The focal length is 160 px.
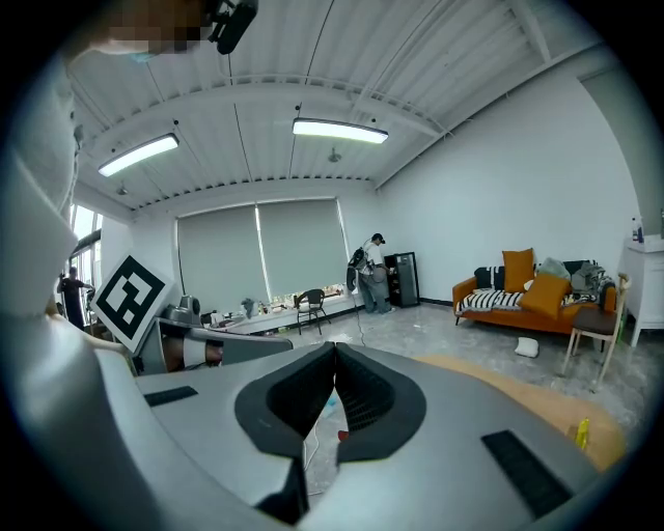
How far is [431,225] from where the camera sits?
2433 mm

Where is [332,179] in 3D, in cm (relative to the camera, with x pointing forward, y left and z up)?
(316.9, 7.6, 192.1)

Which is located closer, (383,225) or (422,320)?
(422,320)

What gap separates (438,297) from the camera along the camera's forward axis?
2.490 meters

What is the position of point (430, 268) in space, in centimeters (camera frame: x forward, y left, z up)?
(259.8, -171.3, -1.5)

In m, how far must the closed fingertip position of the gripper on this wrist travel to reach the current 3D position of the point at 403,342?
1.963

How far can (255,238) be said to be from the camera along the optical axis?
9.275 ft

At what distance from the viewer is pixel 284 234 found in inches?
118.60

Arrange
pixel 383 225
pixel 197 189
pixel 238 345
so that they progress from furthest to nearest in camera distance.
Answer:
pixel 383 225, pixel 197 189, pixel 238 345

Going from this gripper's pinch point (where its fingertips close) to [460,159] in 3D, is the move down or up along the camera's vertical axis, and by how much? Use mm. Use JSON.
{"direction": "up", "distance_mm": 1637}

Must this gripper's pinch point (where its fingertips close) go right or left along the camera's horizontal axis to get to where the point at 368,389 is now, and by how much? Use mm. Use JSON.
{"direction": "right", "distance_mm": 25}

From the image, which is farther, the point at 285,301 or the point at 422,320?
the point at 285,301

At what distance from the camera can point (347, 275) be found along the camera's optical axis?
3091mm

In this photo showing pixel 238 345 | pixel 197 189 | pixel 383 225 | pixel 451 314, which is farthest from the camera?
pixel 383 225

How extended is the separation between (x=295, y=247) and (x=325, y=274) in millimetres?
825

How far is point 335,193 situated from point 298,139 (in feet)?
4.927

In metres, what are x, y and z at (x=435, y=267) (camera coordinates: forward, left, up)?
(2.484, -1.747, 0.003)

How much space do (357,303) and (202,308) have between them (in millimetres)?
3126

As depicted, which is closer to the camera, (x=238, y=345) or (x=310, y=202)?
(x=238, y=345)

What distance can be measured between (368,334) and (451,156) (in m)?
2.969

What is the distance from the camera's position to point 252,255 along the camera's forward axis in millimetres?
2800

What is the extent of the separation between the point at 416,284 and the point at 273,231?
2971mm

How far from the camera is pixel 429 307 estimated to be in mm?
2525

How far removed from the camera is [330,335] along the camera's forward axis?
2.297 meters

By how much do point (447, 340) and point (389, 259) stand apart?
190.2cm

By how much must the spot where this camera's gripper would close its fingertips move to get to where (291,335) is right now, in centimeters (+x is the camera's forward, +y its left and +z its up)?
(236.8, 75.6, -110.8)

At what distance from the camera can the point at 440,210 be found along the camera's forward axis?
2.199 meters
